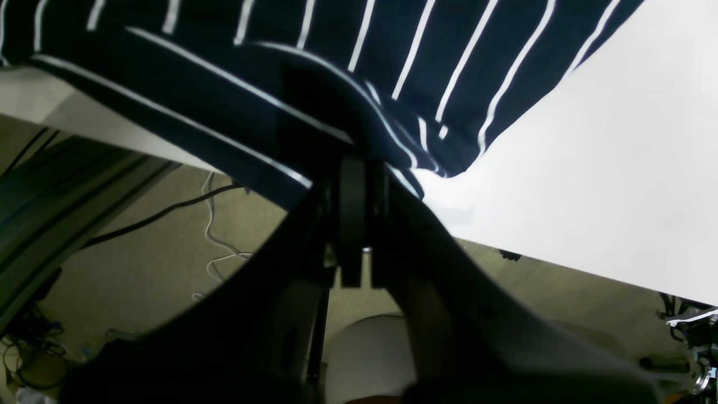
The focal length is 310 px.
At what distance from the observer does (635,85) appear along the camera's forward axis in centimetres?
18.6

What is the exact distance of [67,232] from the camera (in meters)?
0.27

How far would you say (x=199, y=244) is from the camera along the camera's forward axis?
1.24m

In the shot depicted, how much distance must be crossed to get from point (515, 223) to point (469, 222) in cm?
3.6

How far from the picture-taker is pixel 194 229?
3.910ft

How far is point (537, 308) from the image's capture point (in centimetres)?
145.0

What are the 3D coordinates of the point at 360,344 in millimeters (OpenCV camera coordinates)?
(4, 658, 1425)

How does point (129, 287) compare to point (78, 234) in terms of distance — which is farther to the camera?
point (129, 287)

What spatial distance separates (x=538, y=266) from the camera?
50.91 inches

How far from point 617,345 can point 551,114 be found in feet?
6.78

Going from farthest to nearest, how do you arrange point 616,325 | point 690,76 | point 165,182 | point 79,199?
point 616,325, point 165,182, point 79,199, point 690,76

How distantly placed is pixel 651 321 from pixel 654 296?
0.21 m

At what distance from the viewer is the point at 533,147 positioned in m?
0.21

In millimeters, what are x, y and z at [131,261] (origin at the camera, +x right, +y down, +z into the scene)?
(-970, 252, 1297)

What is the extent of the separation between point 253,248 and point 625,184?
3.985 ft

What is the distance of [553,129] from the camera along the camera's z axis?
0.20 metres

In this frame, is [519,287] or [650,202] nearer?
[650,202]

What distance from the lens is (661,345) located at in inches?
64.01

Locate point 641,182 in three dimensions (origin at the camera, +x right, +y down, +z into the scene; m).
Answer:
(0.204, -0.014, 0.221)

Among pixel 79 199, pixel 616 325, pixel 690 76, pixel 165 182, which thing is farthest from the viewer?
pixel 616 325

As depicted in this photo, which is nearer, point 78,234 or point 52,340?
point 78,234

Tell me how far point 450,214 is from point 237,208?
3.410ft

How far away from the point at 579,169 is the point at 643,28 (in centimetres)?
8.7
